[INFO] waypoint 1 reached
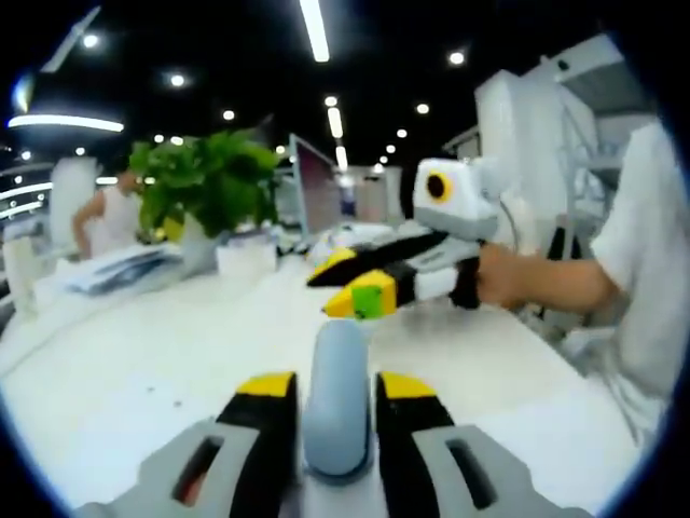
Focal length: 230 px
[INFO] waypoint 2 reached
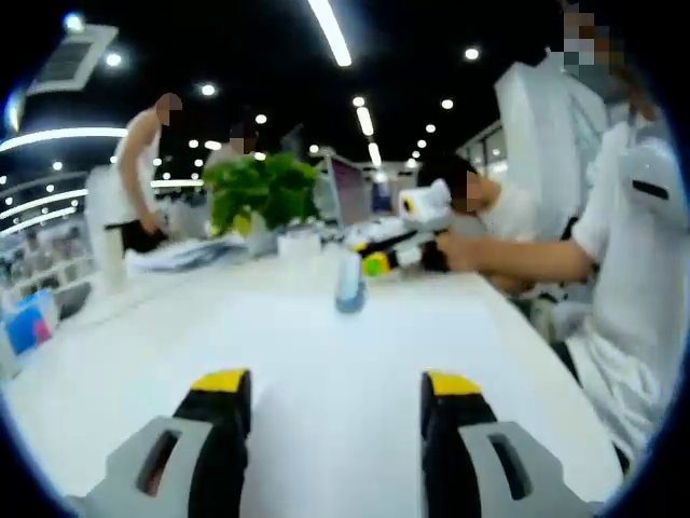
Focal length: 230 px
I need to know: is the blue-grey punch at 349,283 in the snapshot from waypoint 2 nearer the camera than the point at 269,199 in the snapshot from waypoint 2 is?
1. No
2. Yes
2. Yes
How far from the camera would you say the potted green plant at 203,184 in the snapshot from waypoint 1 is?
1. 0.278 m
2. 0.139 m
1. 0.278 m
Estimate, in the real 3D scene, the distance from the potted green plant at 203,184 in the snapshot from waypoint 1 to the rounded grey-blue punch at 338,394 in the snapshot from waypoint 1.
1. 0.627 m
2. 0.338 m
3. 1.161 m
2. 0.338 m
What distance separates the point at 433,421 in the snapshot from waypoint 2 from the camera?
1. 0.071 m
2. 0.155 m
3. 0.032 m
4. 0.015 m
1. 0.071 m
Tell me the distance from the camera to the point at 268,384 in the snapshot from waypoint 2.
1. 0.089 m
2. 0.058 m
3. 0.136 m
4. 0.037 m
3. 0.136 m
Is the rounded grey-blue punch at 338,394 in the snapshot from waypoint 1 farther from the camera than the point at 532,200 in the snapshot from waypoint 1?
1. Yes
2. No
2. No
